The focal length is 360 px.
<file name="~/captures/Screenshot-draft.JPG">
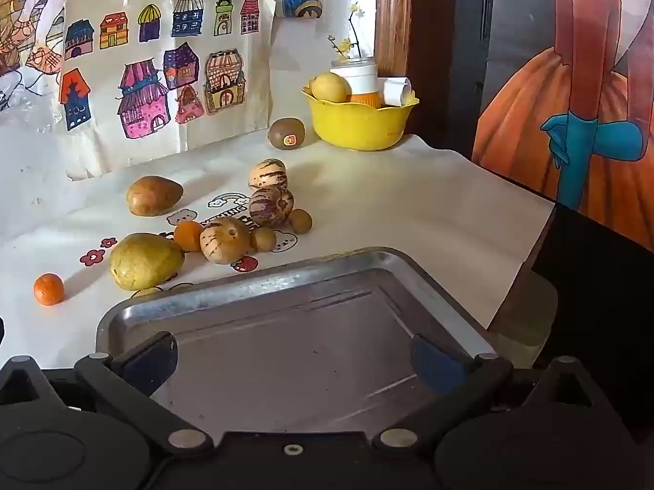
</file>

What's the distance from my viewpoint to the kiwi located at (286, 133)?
60.0 centimeters

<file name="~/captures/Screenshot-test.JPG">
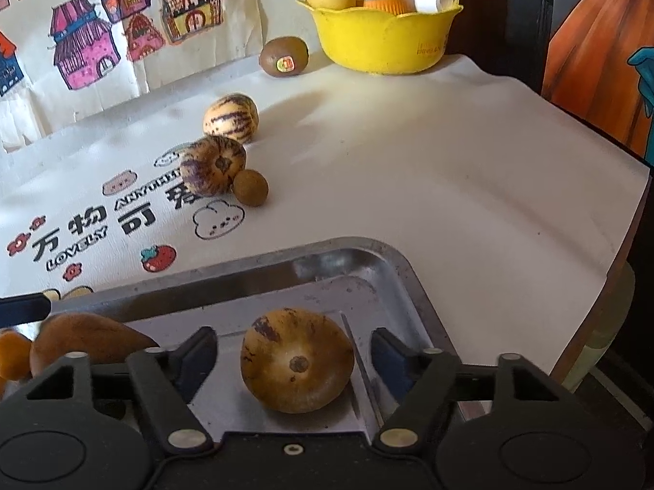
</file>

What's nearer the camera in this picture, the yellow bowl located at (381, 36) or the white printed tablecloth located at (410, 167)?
The white printed tablecloth

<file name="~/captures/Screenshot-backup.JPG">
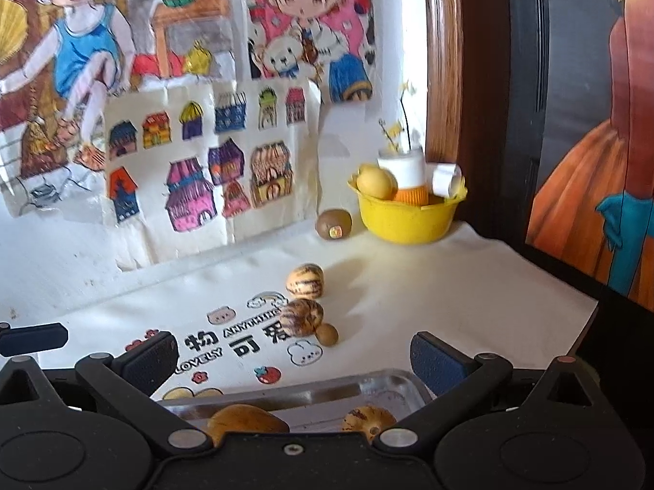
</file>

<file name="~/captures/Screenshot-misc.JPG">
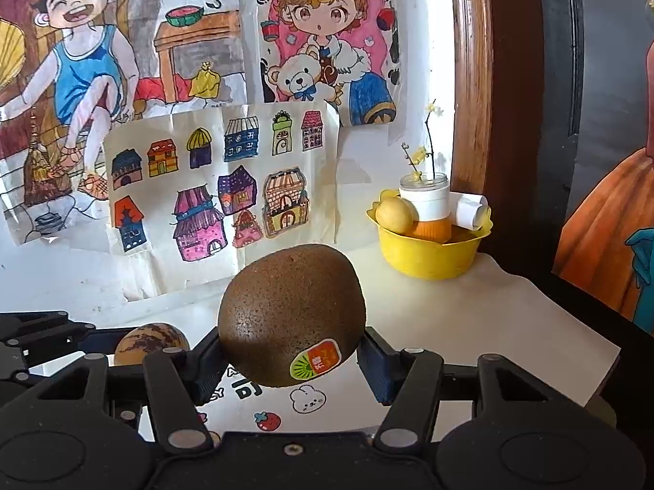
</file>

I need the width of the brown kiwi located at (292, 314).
5.3 centimeters

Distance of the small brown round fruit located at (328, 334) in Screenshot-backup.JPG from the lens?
42.0 centimeters

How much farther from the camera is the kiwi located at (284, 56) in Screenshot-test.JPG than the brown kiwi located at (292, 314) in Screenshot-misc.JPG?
30.1 centimeters

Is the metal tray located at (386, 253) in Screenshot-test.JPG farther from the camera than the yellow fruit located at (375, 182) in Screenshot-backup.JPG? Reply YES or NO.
NO

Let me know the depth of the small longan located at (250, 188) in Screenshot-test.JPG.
26.2 centimeters

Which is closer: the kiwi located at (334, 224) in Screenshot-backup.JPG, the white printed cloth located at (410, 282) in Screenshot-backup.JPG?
The white printed cloth

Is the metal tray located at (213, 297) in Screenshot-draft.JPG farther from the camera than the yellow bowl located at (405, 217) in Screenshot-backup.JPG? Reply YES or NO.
NO

